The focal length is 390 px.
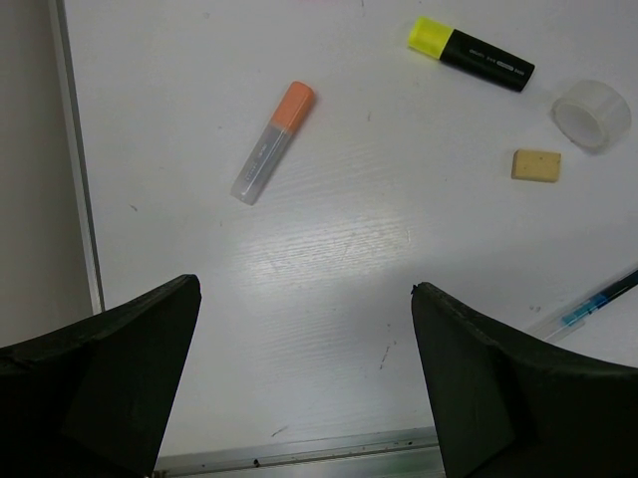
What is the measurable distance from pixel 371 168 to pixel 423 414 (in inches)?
8.43

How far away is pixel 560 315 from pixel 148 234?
14.69 inches

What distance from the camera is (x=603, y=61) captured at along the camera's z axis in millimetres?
313

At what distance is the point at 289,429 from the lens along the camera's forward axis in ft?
1.137

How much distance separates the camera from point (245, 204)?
364 millimetres

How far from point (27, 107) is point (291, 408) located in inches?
16.01

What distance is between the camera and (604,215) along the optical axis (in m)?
0.308

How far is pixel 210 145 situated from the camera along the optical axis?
0.373 meters

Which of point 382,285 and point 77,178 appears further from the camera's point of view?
point 77,178

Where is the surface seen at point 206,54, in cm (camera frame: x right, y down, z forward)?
(-10.9, -18.4, 37.9)

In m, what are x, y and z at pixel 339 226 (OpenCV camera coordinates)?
(0.018, -0.014, 0.347)

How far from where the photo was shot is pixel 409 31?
0.344 meters

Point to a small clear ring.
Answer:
(591, 113)

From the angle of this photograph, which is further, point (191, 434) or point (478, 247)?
point (191, 434)

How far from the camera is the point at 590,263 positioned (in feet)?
1.010

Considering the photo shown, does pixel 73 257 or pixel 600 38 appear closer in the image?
pixel 600 38

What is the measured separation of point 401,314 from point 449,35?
236 mm

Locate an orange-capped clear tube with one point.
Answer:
(269, 153)

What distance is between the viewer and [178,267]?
14.70 inches
